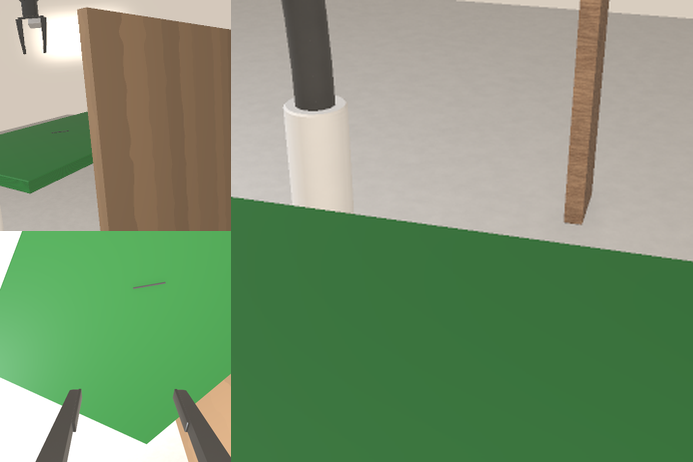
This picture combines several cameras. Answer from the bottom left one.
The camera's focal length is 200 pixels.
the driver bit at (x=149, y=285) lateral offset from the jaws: right by 6.1 cm
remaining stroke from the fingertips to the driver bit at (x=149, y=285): 29.5 cm
